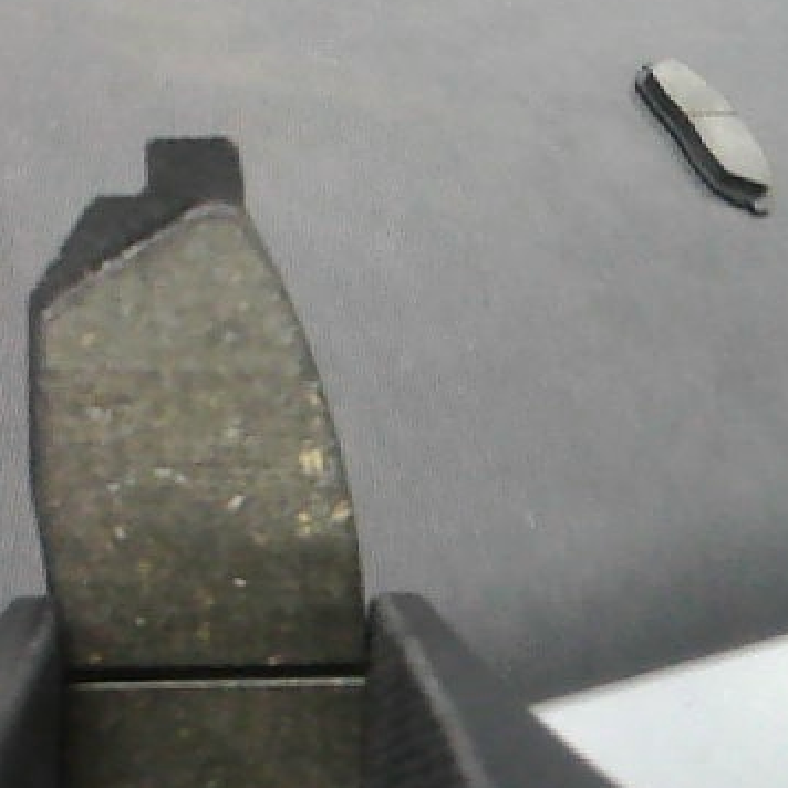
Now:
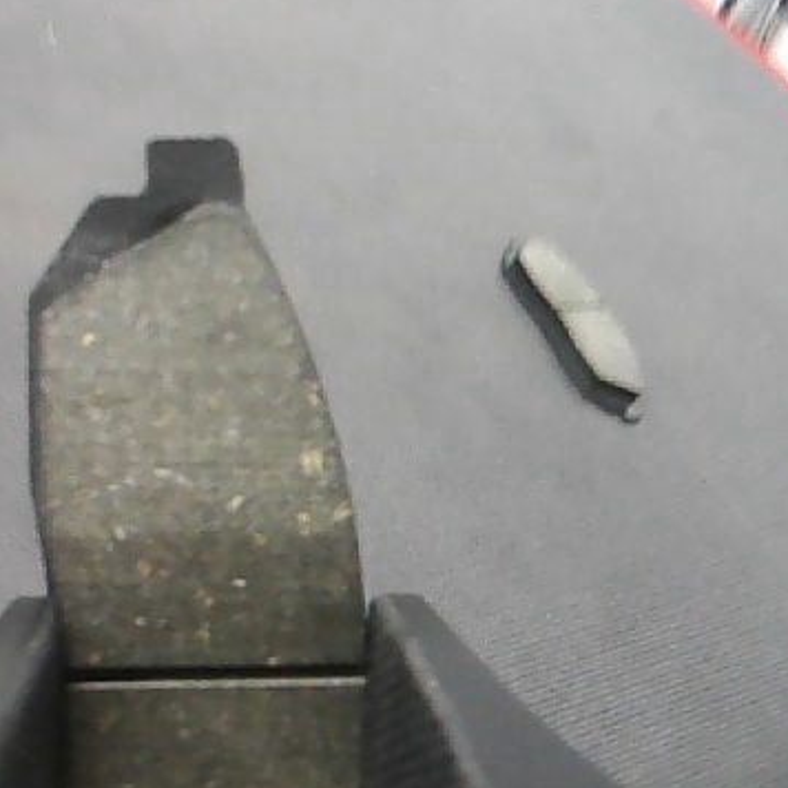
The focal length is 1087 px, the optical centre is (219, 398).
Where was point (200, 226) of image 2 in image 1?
moved
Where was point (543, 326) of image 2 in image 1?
[675, 133]
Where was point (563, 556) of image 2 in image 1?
[684, 319]
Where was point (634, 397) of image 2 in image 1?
[763, 190]
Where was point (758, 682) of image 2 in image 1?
out of view
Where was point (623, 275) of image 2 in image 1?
[760, 93]
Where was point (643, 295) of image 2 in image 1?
[779, 110]
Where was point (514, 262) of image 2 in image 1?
[648, 79]
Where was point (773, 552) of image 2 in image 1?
out of view
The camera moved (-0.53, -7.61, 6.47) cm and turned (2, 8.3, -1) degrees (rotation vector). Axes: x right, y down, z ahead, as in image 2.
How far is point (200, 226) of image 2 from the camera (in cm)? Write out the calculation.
In image 1: it moved, so can't triangulate
Estimated depth ≈ 11.6 cm
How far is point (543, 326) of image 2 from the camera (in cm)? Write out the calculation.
In image 1: (675, 133)
Lens distortion: small
Without the rotation = (675, 133) rotated by (-2, -8.3, 1) degrees = (501, 191)
Disparity in y = 191 - 326 = -135 px
Pixels from centre = 191 - 398 = -207 px
Depth = (focal length * move down - pixels from centre * move ahead) / disparity = (1087 * (-7.61) - (-207) * 6.47) / (-135) = (-8272.07 - (-1339.29)) / (-135) = -6932.78 / (-135) = 51.4 cm
